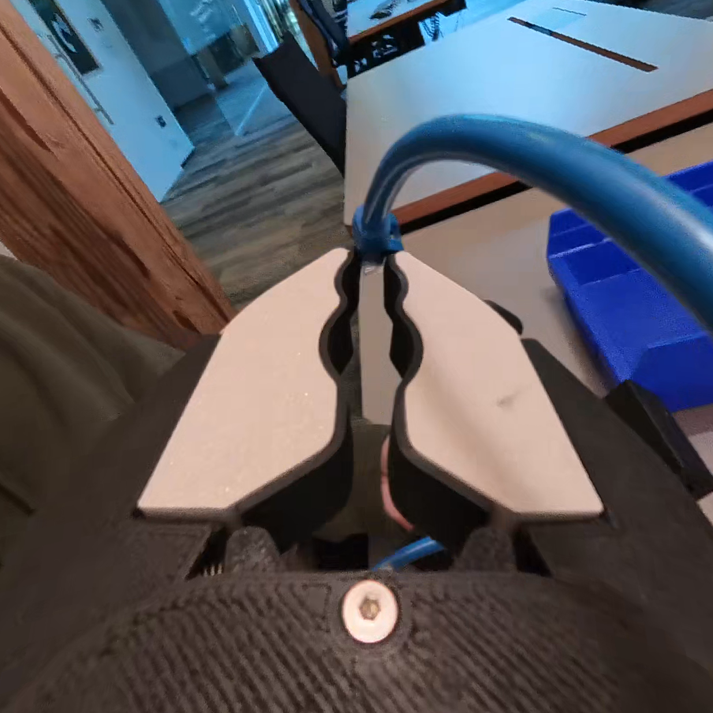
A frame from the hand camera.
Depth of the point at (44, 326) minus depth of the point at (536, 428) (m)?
roughly 0.327m

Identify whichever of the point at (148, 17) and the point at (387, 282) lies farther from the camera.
the point at (148, 17)

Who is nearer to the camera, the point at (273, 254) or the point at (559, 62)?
the point at (559, 62)

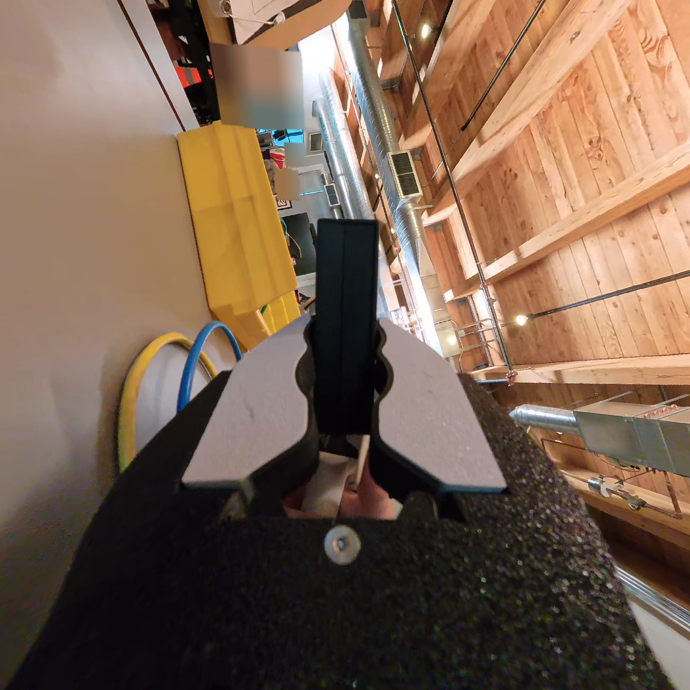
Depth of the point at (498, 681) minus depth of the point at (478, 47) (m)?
roughly -3.101m

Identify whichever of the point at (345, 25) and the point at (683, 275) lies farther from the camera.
the point at (345, 25)

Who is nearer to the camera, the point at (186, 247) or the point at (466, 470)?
the point at (466, 470)

